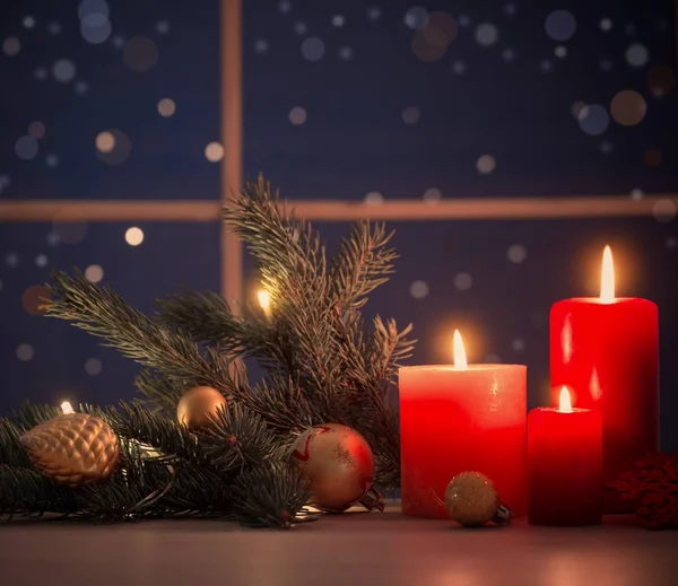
range to the red pillar candle near (611, 370) ... 39.6 inches
the gold pinecone ornament depth (from camera) ... 38.5 inches
Euclidean distance the red pillar candle near (611, 370) to the fir sprig near (133, 330) ... 13.1 inches
the surface at (213, 491) observed depth ... 40.1 inches
the fir sprig near (133, 330) z distance from camera ... 42.0 inches
the candle flame near (607, 277) depth ... 41.2 inches
the surface at (558, 360) z-depth ... 40.3 inches
the red ornament ball near (335, 465) z-depth ... 39.7 inches
